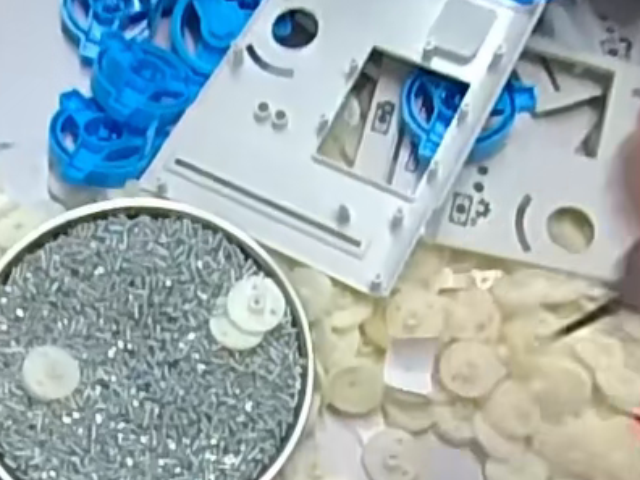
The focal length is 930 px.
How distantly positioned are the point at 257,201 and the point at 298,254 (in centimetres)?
3.1

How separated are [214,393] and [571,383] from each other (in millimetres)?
149

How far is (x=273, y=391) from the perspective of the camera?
367 mm

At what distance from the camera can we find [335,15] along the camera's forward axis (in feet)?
1.41

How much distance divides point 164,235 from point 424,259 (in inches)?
4.47

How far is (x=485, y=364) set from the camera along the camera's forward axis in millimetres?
396

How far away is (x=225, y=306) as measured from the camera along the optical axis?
370mm

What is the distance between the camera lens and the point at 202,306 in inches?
14.88

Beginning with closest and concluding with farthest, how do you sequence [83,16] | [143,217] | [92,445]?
[92,445] < [143,217] < [83,16]

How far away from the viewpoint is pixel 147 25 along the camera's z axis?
0.44 meters

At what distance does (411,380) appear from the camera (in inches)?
15.23

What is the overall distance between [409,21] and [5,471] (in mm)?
257

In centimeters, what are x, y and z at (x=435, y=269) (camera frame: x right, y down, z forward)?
(4.9, 1.3, 41.2)

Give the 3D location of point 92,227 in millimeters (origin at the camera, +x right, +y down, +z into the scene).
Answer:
(-96, -6, 383)

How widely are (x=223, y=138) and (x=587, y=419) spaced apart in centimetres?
19.4

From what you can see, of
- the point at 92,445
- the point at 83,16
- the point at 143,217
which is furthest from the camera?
the point at 83,16

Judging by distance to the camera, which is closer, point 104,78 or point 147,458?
point 147,458

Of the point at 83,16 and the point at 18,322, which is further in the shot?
the point at 83,16

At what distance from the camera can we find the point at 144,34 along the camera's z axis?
1.454 feet

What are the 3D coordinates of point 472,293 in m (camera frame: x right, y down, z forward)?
(0.064, 0.023, 0.407)

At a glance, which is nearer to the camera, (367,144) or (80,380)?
(80,380)

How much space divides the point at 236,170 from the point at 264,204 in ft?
0.07

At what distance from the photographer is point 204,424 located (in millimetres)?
362
